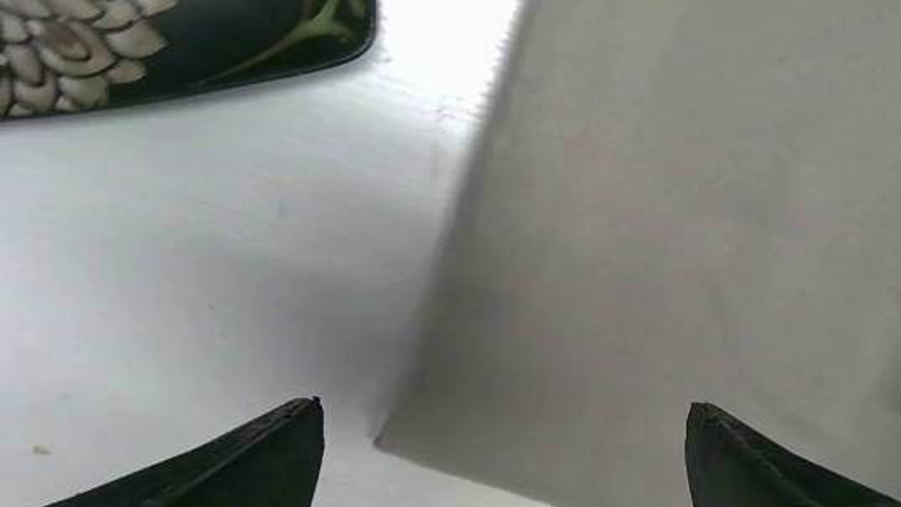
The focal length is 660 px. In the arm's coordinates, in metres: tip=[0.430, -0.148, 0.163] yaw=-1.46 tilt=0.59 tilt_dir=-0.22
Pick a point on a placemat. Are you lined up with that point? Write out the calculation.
Placemat: pixel (755, 185)
Where the gripper would land: (443, 272)
Error right in the picture ≈ 0.137 m
Error up in the picture ≈ 0.035 m
Picture right, in the arm's axes = (cos(yaw), sin(yaw)) = (cos(-1.46), sin(-1.46)) = (0.111, -0.994)
Picture up, in the arm's axes = (-sin(yaw), cos(yaw)) = (0.994, 0.111)
Move = error right × picture right + error up × picture up = 0.137 × (0.111, -0.994) + 0.035 × (0.994, 0.111) = (0.050, -0.132) m
Goal = tip + move = (0.430, -0.148) + (0.050, -0.132) = (0.480, -0.280) m
Distance to move = √(0.050² + (-0.132)²) = 0.141 m
Lined up (within 0.02 m)? 0.141 ≥ 0.02, so no
